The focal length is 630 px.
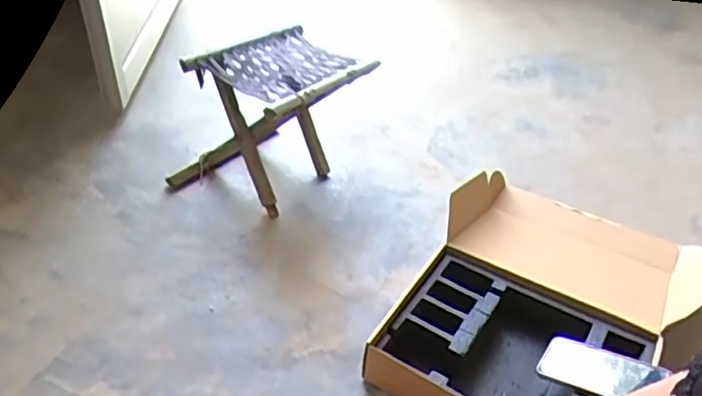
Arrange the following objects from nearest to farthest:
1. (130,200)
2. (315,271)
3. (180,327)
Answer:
1. (180,327)
2. (315,271)
3. (130,200)

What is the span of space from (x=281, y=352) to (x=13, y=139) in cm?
93.2

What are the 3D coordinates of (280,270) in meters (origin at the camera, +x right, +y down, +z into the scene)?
(-0.130, 0.133, 1.153)

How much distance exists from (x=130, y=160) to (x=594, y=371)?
101.8 cm

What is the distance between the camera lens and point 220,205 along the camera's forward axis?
1301 mm

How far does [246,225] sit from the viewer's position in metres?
1.25

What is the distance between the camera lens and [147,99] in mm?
1643

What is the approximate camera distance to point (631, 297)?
4.157 ft

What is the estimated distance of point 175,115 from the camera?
1592mm

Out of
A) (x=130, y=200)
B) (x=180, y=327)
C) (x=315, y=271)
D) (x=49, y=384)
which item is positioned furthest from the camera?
(x=130, y=200)

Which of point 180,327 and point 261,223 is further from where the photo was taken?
point 261,223

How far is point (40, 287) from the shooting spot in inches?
42.37

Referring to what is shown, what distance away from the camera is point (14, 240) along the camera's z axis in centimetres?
115.4

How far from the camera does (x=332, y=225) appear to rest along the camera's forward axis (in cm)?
123.6

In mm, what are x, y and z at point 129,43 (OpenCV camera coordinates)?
(-536, -374, 1524)

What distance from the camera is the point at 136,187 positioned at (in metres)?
1.32

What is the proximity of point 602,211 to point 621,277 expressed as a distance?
0.36 meters

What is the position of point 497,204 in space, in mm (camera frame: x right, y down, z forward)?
(322, 14, 1375)

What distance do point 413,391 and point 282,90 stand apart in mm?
613

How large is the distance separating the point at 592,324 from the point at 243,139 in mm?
734

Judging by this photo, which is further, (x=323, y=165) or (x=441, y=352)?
(x=323, y=165)

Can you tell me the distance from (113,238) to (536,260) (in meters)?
0.83

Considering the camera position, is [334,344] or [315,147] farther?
[315,147]
